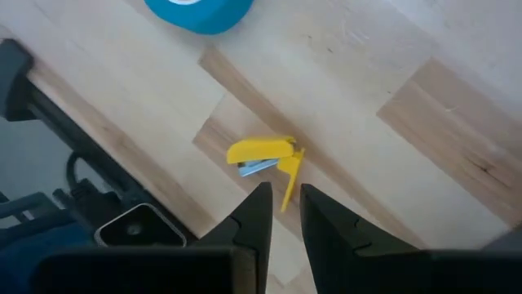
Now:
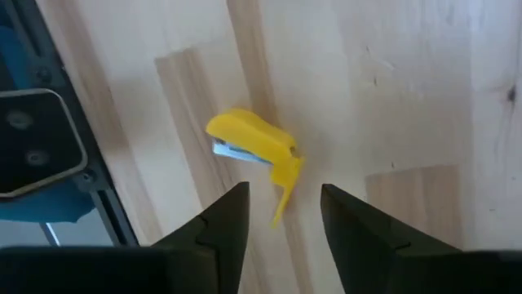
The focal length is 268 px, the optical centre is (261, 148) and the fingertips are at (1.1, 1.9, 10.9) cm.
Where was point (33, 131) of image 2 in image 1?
[145, 232]
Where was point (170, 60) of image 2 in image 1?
[200, 135]
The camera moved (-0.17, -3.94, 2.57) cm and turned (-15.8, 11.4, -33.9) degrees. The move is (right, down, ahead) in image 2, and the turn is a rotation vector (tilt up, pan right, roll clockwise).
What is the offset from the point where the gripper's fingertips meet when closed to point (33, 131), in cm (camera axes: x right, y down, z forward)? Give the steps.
In image 1: (145, 232)
Lens distortion: small
Without the rotation = (145, 232) rotated by (15.8, -11.4, 33.9) degrees = (70, 62)
Parallax in y = 62 - 131 = -69 px
Pixels from centre = 62 - 148 = -86 px
Depth = (focal length · move down - pixels from centre · move ahead) / parallax = (268 · (-3.94) - (-86) · 2.57) / (-69) = (-1055.92 - (-221.02)) / (-69) = -834.9 / (-69) = 12.1 cm
Right of the camera = (x - centre x) · depth / focal length = (33 - 261) · 12.1 / 268 = -10.3 cm
Down from the camera = (y - centre y) · depth / focal length = (131 - 148) · 12.1 / 268 = -0.8 cm
From the fingertips = (right, down, depth) - fingertips = (-10.3, -0.8, 12.1) - (1.1, 1.9, 10.9) = (-11.4, -2.7, 1.2) cm
Would closing now pinch that exact spot? no
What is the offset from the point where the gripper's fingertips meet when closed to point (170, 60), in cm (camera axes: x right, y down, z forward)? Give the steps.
In image 1: (200, 135)
Lens distortion: small
Without the rotation = (200, 135) rotated by (15.8, -11.4, 33.9) degrees = (181, 5)
Parallax in y = 5 - 60 = -55 px
Pixels from centre = 5 - 148 = -143 px
Depth = (focal length · move down - pixels from centre · move ahead) / parallax = (268 · (-3.94) - (-143) · 2.57) / (-55) = (-1055.92 - (-367.51)) / (-55) = -688.41 / (-55) = 12.5 cm
Right of the camera = (x - centre x) · depth / focal length = (170 - 261) · 12.5 / 268 = -4.2 cm
Down from the camera = (y - centre y) · depth / focal length = (60 - 148) · 12.5 / 268 = -4.1 cm
From the fingertips = (right, down, depth) - fingertips = (-4.2, -4.1, 12.5) - (1.1, 1.9, 10.9) = (-5.3, -6.0, 1.6) cm
Would closing now pinch that exact spot? no
